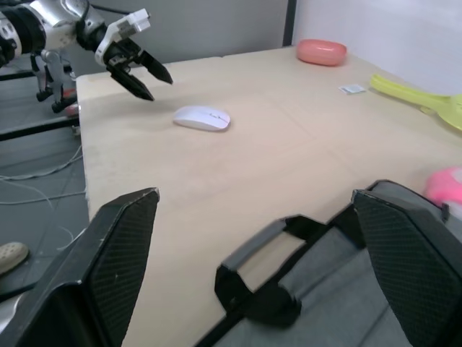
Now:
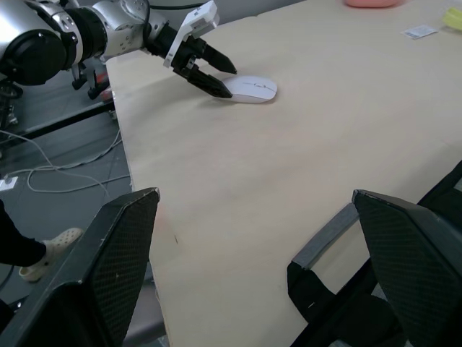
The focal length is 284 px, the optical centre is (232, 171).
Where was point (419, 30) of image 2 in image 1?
[353, 87]
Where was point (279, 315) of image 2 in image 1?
[203, 308]
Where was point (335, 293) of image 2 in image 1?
[253, 291]
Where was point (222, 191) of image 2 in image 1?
[169, 203]
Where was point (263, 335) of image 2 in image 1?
[187, 323]
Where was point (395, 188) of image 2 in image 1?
[313, 210]
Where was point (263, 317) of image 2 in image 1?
[189, 309]
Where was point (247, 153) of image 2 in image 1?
[195, 173]
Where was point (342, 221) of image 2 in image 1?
[266, 233]
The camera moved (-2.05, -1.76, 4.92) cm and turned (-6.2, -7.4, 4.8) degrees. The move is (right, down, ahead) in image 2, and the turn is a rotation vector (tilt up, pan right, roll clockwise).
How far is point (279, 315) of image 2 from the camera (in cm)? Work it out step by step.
Same point in image 1: (203, 308)
Lens distortion: small
With the camera's turn undone = (203, 308) rotated by (6.2, 7.4, -4.8) degrees = (250, 272)
Disparity in y = 272 − 315 = -43 px
Pixels from centre = 272 − 171 = 101 px
Depth = (focal length × move down − pixels from centre × move ahead) / disparity = (284 × (-1.76) − 101 × 4.92) / (-43) = (-499.84 − 496.92) / (-43) = -996.76 / (-43) = 23.2 cm
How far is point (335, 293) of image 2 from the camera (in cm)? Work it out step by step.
Same point in image 1: (253, 291)
Lens distortion: small
With the camera's turn undone = (253, 291) rotated by (6.2, 7.4, -4.8) degrees = (298, 255)
Disparity in y = 255 − 293 = -38 px
Pixels from centre = 255 − 171 = 84 px
Depth = (focal length × move down − pixels from centre × move ahead) / disparity = (284 × (-1.76) − 84 × 4.92) / (-38) = (-499.84 − 413.28) / (-38) = -913.12 / (-38) = 24.0 cm
